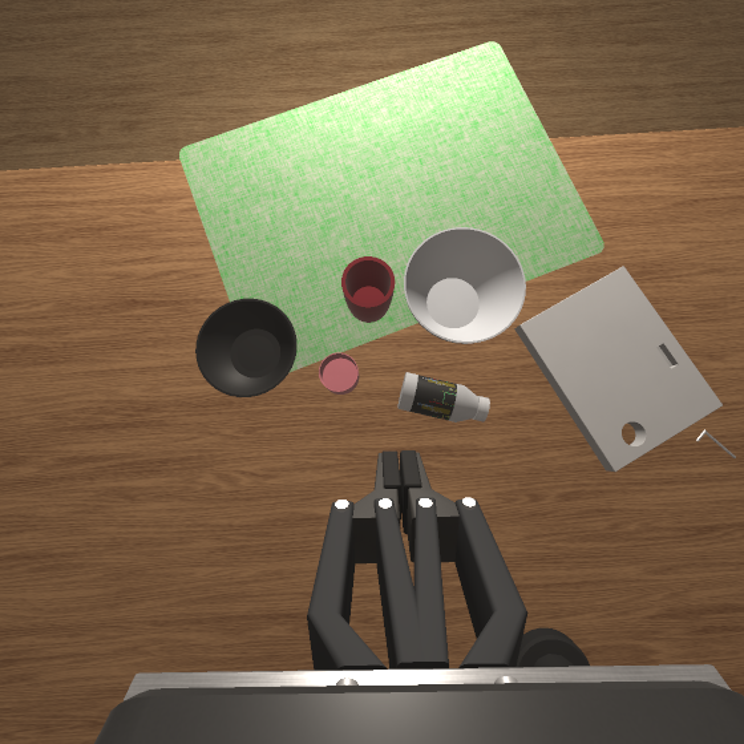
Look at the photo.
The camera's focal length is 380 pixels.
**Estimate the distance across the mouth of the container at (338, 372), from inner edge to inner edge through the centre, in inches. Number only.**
2

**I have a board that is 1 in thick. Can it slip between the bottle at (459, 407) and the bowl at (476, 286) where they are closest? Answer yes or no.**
Yes.

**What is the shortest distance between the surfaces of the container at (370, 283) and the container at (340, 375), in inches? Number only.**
2

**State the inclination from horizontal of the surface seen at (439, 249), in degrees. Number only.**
66

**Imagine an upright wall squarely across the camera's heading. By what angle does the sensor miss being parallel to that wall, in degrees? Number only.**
81

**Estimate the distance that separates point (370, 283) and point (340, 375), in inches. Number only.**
5

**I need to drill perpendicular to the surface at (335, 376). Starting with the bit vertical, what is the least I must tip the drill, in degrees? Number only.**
0

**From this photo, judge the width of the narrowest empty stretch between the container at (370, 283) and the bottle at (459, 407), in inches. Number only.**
3

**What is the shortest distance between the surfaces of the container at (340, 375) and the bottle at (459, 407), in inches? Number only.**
2

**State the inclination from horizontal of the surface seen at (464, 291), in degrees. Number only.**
1

